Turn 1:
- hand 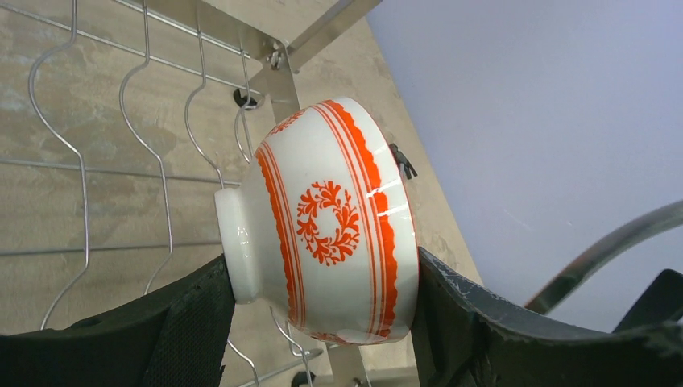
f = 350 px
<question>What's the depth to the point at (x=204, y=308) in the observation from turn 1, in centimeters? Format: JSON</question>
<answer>{"result_cm": 10.7}</answer>
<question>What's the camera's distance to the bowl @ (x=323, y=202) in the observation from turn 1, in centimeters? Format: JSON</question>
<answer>{"result_cm": 10.7}</answer>
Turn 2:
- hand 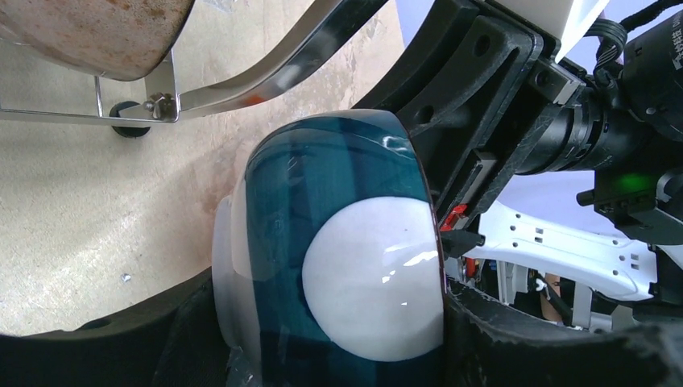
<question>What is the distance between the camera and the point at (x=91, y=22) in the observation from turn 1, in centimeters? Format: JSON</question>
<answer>{"result_cm": 24.7}</answer>
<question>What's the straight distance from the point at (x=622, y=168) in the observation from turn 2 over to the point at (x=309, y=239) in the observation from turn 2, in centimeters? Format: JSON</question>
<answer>{"result_cm": 21.4}</answer>
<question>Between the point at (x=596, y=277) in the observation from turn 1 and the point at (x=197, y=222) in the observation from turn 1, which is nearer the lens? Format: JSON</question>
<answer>{"result": "point at (x=197, y=222) in the observation from turn 1"}</answer>
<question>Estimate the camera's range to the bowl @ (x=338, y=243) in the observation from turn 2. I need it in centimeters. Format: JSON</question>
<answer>{"result_cm": 8.5}</answer>
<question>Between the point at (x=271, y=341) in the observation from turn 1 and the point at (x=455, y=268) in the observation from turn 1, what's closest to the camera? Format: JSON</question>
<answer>{"result": "point at (x=271, y=341) in the observation from turn 1"}</answer>
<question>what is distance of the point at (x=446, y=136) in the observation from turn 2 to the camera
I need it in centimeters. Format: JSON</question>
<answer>{"result_cm": 15.5}</answer>
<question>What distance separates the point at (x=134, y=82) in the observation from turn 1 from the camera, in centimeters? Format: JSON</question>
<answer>{"result_cm": 25.6}</answer>
